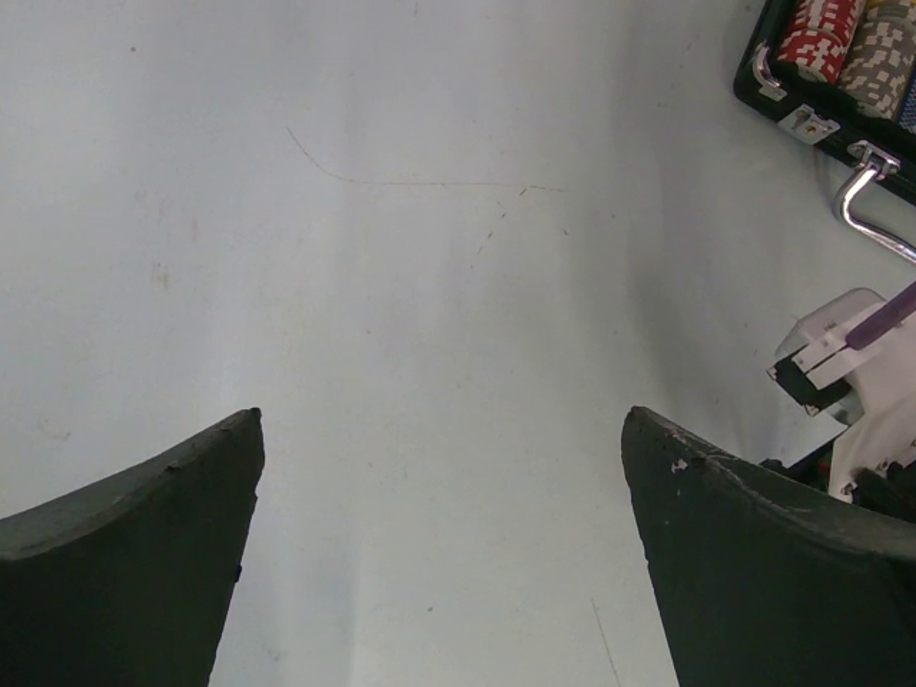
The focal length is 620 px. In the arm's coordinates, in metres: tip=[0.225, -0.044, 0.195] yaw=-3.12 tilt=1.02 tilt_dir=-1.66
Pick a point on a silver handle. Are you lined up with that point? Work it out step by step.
Silver handle: at (878, 163)
Where the gripper would land, going straight down: (384, 426)
Error right in the picture ≈ 0.301 m
Error up in the picture ≈ 0.160 m
Picture right, in the arm's axes = (cos(yaw), sin(yaw)) = (cos(-3.12), sin(-3.12)) = (-1.000, -0.022)
Picture up, in the arm's axes = (-sin(yaw), cos(yaw)) = (0.022, -1.000)
Move = error right × picture right + error up × picture up = 0.301 × (-1.000, -0.022) + 0.160 × (0.022, -1.000) = (-0.297, -0.167) m
Goal = tip + move = (0.225, -0.044) + (-0.297, -0.167) = (-0.072, -0.211) m
Distance to move = √((-0.297)² + (-0.167)²) = 0.341 m
Lined up (within 0.02 m)? 0.341 ≥ 0.02, so no
